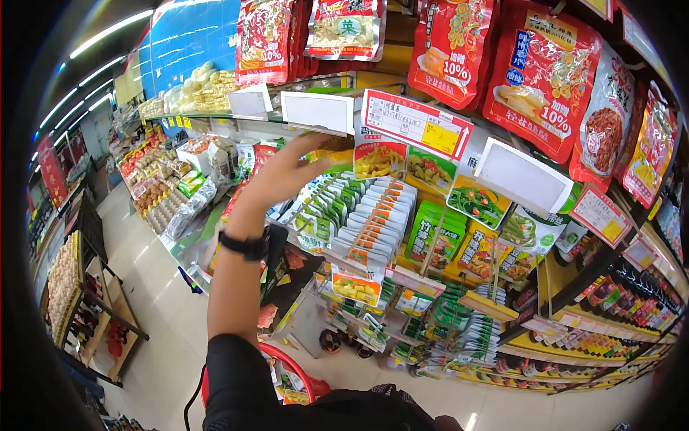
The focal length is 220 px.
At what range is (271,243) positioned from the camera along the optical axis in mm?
324

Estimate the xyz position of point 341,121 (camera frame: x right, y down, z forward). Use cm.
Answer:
(-2.0, -9.4, 20.3)

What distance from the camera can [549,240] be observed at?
0.966 ft

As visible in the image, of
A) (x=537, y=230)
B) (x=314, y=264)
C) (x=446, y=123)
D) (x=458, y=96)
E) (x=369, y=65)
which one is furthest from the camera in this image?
(x=314, y=264)

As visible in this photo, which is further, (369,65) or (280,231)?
(369,65)

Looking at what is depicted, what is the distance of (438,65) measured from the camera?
18.2 centimetres

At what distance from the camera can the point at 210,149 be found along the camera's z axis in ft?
3.636

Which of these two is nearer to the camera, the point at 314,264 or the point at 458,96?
the point at 458,96

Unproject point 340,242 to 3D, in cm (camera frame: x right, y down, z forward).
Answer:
(-4.1, 4.9, 42.3)

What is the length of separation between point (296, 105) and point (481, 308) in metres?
0.378

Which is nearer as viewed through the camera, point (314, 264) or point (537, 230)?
point (537, 230)

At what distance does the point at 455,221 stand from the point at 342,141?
0.322 m

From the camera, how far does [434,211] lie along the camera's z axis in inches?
19.20

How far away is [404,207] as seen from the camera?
49.6 centimetres

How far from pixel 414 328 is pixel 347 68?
862 mm

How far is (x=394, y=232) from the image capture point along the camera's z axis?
44.9cm

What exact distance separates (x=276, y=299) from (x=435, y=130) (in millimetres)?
719

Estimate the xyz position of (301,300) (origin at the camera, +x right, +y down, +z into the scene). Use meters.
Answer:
(-0.201, 0.277, 0.682)

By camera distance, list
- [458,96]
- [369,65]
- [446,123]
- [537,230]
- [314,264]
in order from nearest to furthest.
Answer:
[446,123], [458,96], [537,230], [369,65], [314,264]

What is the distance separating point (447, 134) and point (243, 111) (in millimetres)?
262

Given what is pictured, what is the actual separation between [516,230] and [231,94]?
1.630 ft

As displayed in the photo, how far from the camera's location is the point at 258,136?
1098mm

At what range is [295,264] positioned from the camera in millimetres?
790
